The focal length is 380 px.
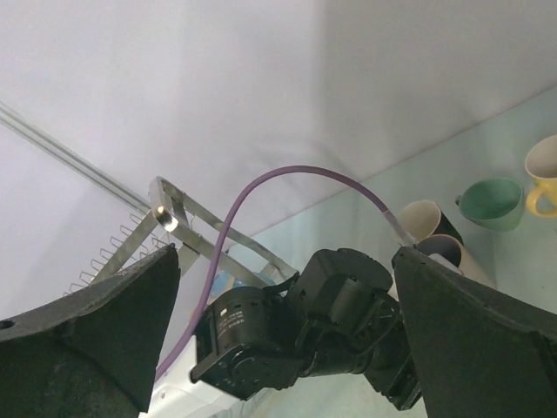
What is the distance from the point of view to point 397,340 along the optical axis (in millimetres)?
358

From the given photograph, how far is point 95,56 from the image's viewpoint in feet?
2.620

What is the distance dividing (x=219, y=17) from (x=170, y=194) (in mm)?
366

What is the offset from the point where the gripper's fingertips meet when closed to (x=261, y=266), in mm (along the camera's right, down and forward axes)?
(-49, 140, 884)

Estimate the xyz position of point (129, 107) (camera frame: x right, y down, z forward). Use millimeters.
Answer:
(-347, -236, 883)

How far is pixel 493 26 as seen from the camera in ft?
2.063

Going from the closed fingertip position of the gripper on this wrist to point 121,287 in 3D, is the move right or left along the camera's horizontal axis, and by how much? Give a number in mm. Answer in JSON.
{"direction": "left", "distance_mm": 45}

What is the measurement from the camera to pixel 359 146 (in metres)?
0.863

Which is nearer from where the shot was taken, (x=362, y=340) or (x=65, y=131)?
(x=362, y=340)

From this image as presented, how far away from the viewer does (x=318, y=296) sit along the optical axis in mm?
303

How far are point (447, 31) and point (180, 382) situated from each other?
68.1 cm

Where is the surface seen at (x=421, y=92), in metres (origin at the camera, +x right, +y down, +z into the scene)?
(0.287, -0.232, 0.739)

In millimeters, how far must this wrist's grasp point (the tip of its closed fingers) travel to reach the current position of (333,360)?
215

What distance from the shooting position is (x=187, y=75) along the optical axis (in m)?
0.796

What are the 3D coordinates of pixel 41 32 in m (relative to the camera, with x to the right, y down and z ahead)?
(-0.488, -0.363, 0.780)

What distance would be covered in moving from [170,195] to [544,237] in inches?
21.78

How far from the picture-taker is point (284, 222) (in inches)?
42.80

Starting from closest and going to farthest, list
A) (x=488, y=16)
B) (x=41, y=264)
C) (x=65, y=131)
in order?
1. (x=488, y=16)
2. (x=41, y=264)
3. (x=65, y=131)

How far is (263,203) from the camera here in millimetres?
1059

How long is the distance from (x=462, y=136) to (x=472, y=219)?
0.277 meters

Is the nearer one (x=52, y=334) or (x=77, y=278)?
(x=52, y=334)

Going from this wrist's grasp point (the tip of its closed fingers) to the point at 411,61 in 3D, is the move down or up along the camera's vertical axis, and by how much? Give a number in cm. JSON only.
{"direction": "up", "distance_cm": 29.5}

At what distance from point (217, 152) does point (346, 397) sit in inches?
24.43

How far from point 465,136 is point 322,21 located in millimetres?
377

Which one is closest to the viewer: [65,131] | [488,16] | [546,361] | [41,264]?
[546,361]

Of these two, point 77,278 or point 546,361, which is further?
point 77,278

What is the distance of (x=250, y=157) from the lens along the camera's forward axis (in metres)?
0.939
